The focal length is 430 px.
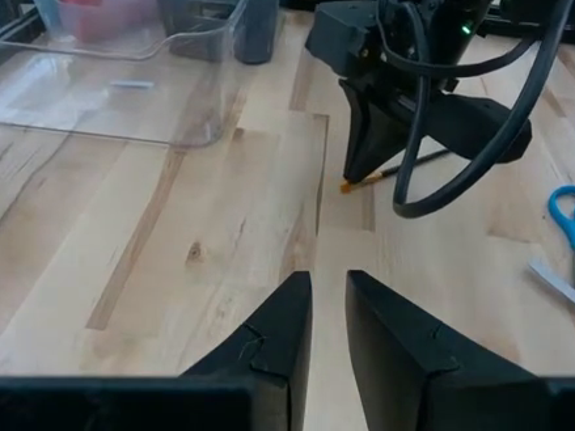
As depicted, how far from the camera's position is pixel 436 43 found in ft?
0.863

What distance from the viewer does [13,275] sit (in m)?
0.273

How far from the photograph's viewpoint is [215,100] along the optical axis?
0.406 metres

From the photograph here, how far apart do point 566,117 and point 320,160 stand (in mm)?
299

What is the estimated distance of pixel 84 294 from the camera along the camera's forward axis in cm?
26.7

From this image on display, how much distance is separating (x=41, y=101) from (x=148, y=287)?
258mm

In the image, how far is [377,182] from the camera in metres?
0.361

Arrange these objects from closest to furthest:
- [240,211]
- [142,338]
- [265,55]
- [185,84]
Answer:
[142,338], [240,211], [185,84], [265,55]

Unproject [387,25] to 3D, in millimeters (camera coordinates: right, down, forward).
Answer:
(58, -110, 243)

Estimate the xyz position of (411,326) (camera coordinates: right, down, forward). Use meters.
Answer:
(0.022, 0.019, 0.074)

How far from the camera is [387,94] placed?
0.947ft

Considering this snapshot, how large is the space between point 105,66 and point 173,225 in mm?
142

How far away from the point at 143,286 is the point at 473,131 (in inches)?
8.70

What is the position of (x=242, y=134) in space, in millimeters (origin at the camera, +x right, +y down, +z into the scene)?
(-41, -76, 397)

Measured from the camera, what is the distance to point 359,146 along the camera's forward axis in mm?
326

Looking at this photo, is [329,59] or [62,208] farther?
[62,208]

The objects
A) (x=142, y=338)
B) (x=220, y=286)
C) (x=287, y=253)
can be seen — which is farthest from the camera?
(x=287, y=253)

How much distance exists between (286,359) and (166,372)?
197mm

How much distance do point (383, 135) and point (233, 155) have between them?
13.5 cm

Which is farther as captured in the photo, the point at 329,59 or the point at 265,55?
the point at 265,55

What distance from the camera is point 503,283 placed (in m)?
0.295

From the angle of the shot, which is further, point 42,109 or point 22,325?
point 42,109

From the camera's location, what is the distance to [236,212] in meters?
0.326
